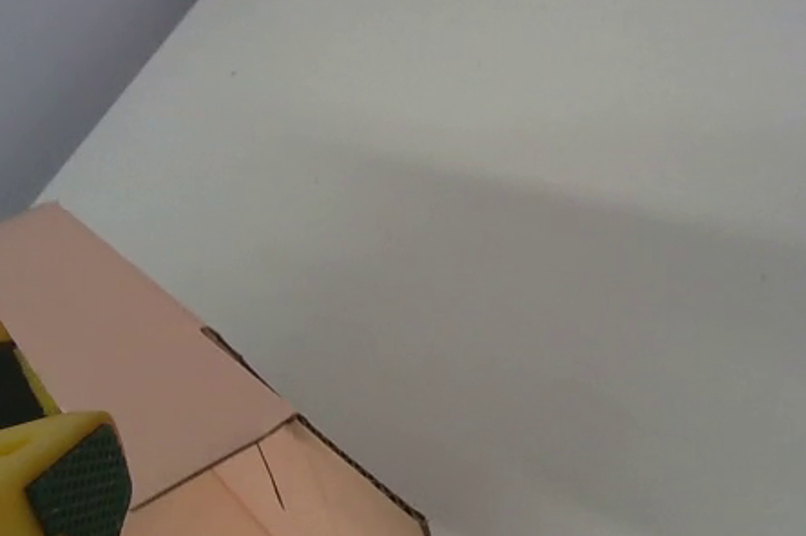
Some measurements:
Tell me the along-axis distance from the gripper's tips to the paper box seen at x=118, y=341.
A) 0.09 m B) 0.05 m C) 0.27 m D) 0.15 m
A

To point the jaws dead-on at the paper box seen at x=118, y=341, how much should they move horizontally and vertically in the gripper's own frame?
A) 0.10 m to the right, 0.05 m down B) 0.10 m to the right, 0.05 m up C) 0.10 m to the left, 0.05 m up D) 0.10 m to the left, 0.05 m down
D

